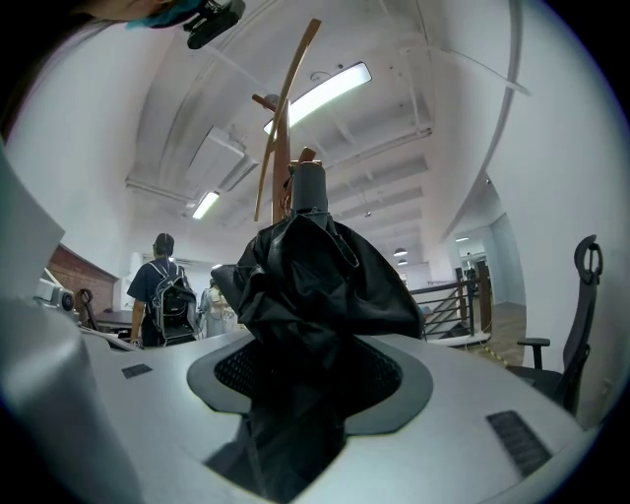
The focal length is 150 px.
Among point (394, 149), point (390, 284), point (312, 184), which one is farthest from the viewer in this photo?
point (394, 149)

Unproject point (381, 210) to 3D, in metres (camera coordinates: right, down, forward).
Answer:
(1.865, -1.159, 3.860)

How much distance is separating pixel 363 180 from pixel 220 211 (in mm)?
3569

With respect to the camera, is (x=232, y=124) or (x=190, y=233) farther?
(x=190, y=233)

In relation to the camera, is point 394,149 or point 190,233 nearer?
point 394,149

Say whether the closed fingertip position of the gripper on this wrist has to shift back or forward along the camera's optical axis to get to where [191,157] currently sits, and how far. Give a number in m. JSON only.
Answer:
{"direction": "forward", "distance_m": 1.448}

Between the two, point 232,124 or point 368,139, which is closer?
point 232,124

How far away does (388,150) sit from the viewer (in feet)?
6.831

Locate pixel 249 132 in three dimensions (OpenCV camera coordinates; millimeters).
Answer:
(-875, -1615, 1601)

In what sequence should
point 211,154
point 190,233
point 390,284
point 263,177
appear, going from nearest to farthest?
1. point 390,284
2. point 263,177
3. point 211,154
4. point 190,233

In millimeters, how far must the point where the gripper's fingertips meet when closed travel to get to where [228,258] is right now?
4527

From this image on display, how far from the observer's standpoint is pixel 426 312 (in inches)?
62.70

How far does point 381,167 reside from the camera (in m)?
2.709

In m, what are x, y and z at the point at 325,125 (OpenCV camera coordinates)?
(0.160, -1.838, 1.782)

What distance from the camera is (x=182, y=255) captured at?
3113 mm

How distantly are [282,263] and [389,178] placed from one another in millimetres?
3722

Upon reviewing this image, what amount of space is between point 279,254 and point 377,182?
371.4 centimetres

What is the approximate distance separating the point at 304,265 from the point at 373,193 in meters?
3.913

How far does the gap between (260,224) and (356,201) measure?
9.035 feet

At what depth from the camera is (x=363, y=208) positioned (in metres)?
3.882

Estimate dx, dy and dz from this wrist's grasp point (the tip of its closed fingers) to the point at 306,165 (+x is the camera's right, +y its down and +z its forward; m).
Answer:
(0.000, -0.130, 0.016)

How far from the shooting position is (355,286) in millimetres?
90

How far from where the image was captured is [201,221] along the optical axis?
11.519ft

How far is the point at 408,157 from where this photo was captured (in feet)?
7.889

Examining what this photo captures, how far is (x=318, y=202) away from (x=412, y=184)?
161.23 inches

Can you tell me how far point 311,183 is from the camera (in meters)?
0.118

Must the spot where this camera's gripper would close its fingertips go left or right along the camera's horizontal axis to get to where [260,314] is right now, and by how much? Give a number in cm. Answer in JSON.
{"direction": "left", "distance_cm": 2.3}
